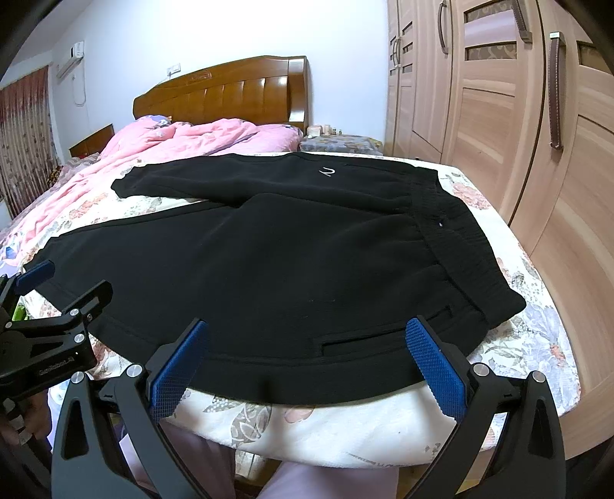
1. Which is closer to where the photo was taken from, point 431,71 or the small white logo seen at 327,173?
The small white logo seen at 327,173.
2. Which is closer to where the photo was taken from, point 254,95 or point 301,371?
Point 301,371.
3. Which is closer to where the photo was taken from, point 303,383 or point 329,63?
Point 303,383.
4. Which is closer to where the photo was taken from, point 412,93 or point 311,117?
Point 412,93.
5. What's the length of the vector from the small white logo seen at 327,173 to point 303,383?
Roughly 366 mm.
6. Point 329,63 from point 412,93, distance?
Roughly 922 mm.
